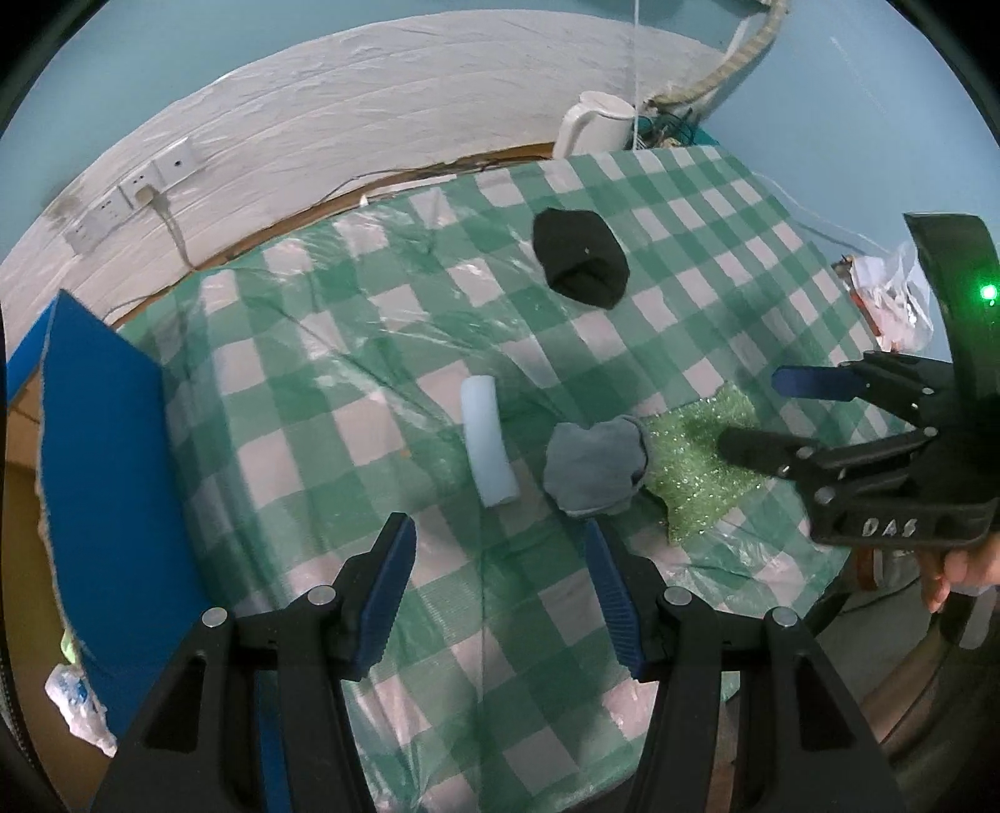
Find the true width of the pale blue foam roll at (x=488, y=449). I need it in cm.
Just about 2.0 centimetres.
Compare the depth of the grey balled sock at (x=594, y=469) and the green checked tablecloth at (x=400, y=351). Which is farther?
The green checked tablecloth is further away.
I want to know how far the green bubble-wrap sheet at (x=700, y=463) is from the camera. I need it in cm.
It's roughly 21.4 centimetres from the lens.
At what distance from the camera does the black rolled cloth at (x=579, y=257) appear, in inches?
8.4 inches or so.
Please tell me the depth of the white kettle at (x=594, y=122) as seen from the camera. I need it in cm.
The camera is 57.0 centimetres from the white kettle at (x=594, y=122).
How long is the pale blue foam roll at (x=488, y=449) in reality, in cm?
Probably 7.1 centimetres.
